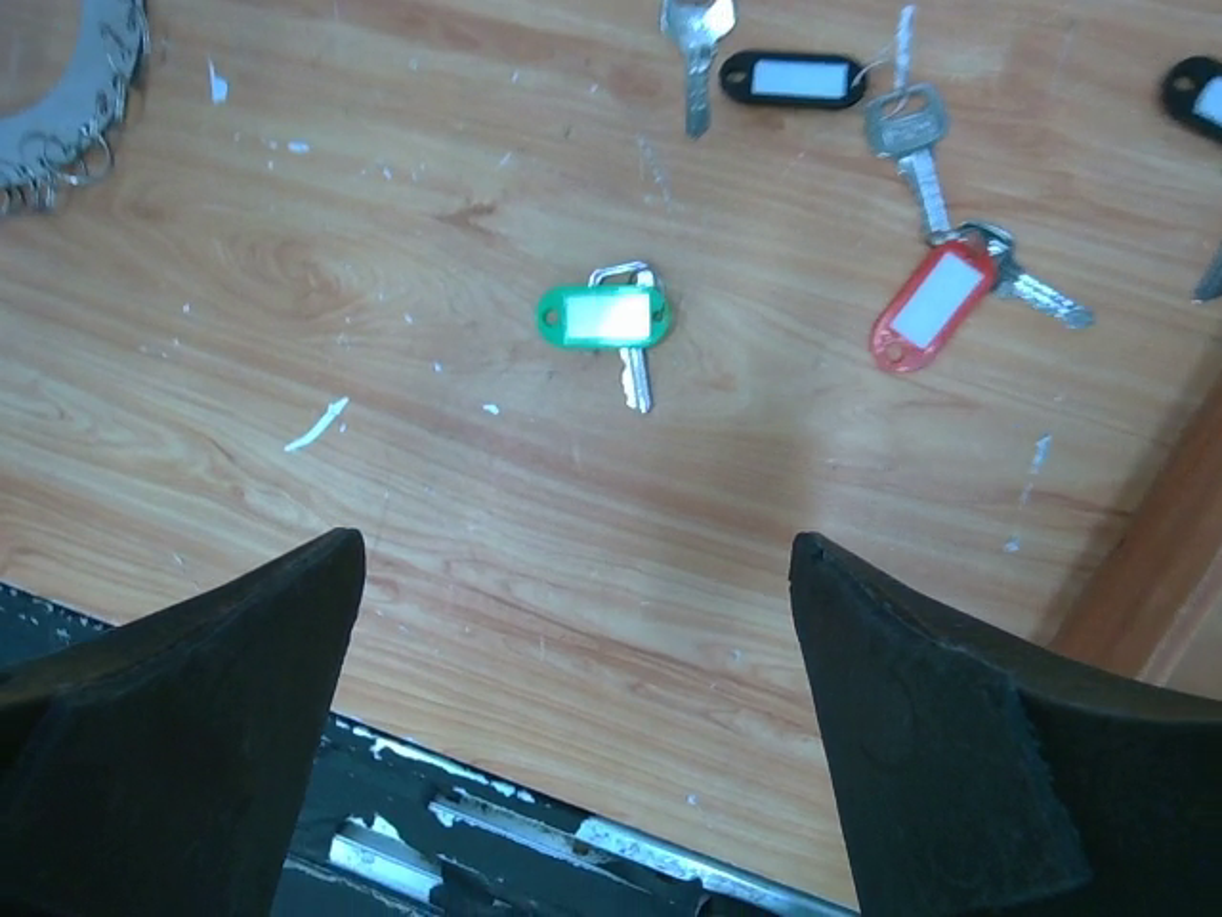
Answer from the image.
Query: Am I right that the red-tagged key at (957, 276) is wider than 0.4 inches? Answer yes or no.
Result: yes
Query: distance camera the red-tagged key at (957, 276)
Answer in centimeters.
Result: That's 24 centimeters.
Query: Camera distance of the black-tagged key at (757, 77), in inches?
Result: I'd estimate 10 inches.
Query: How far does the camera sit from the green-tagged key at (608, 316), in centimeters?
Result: The depth is 26 centimeters.
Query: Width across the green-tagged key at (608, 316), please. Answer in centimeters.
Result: Approximately 2 centimeters.
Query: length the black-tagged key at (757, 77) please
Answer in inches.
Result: Maybe 2 inches.
